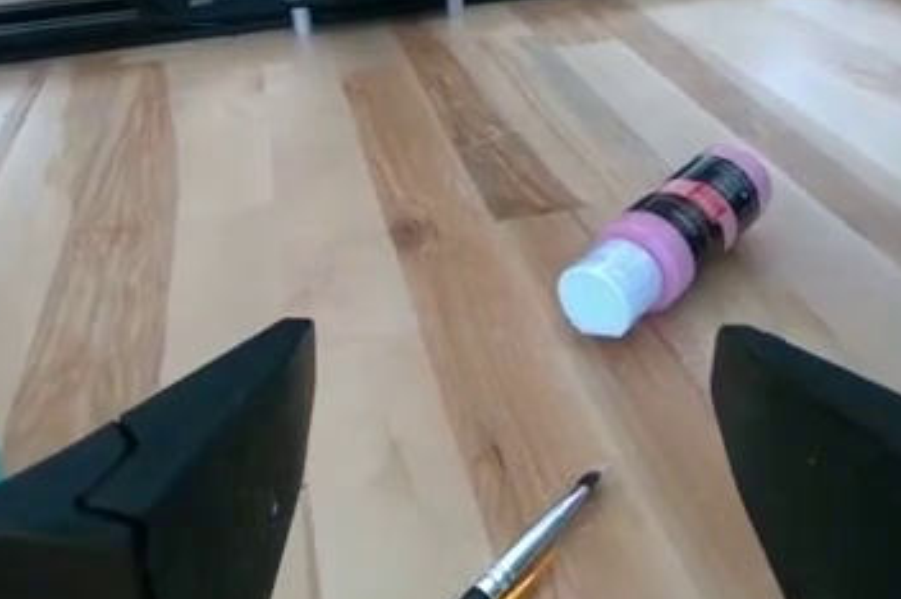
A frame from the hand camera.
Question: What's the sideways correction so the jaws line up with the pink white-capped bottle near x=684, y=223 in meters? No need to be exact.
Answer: 0.07 meters to the right

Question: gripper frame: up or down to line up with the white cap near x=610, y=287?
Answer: Down

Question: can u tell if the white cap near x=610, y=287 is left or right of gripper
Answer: Right

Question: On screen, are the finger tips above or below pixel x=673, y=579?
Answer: Above

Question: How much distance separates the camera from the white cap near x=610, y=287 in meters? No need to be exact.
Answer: Approx. 0.26 meters

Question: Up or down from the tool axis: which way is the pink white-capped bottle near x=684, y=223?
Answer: Down

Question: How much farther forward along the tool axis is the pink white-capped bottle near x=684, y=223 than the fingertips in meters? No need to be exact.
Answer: Approx. 0.16 meters

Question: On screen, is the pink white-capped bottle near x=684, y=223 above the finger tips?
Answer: Yes

